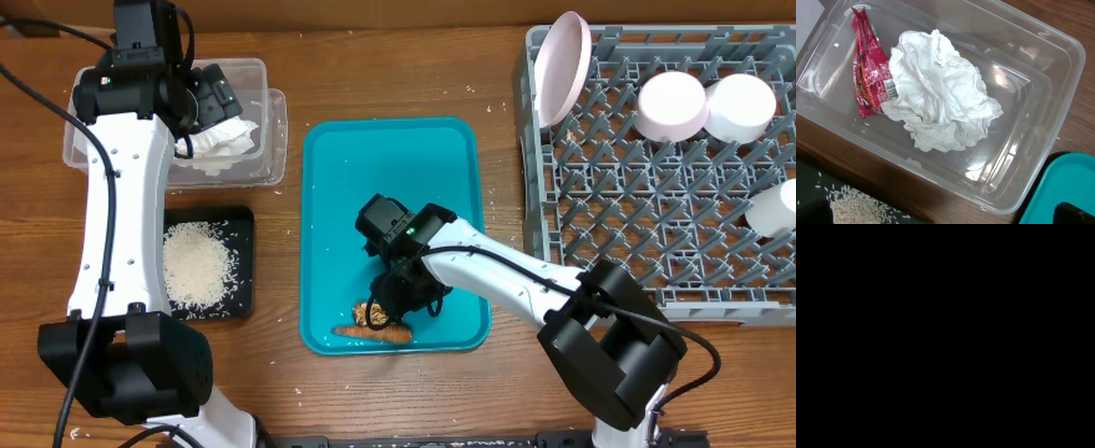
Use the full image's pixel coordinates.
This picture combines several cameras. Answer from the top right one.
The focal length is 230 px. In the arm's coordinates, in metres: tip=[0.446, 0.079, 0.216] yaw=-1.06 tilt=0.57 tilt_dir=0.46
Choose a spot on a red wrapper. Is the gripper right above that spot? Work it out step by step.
Red wrapper: at (865, 65)
Where the gripper would land: (936, 174)
Gap right in the picture ≈ -0.094 m
Gap up in the picture ≈ 0.139 m
Picture right, in the arm's axes = (cos(yaw), sin(yaw)) = (cos(-1.06), sin(-1.06)) = (0.489, -0.872)
Picture up, in the arm's axes = (-sin(yaw), cos(yaw)) = (0.872, 0.489)
Move = gap right · picture right + gap up · picture up = -0.094 · (0.489, -0.872) + 0.139 · (0.872, 0.489) = (0.075, 0.150) m
New position = tip + move = (0.446, 0.079) + (0.075, 0.150) = (0.521, 0.229) m
Length of the move = √(0.075² + 0.150²) = 0.168 m
Lined up (within 0.02 m)? 0.168 ≥ 0.02, so no
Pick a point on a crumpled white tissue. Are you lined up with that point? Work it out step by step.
Crumpled white tissue: at (939, 89)
Where the gripper would land: (936, 174)
Gap right in the picture ≈ 0.001 m
Gap up in the picture ≈ 0.107 m
Picture right, in the arm's axes = (cos(yaw), sin(yaw)) = (cos(-1.06), sin(-1.06)) = (0.489, -0.872)
Picture up, in the arm's axes = (-sin(yaw), cos(yaw)) = (0.872, 0.489)
Move = gap right · picture right + gap up · picture up = 0.001 · (0.489, -0.872) + 0.107 · (0.872, 0.489) = (0.094, 0.051) m
New position = tip + move = (0.446, 0.079) + (0.094, 0.051) = (0.540, 0.130) m
Length of the move = √(0.094² + 0.051²) = 0.107 m
Lined up (within 0.02 m)? 0.107 ≥ 0.02, so no
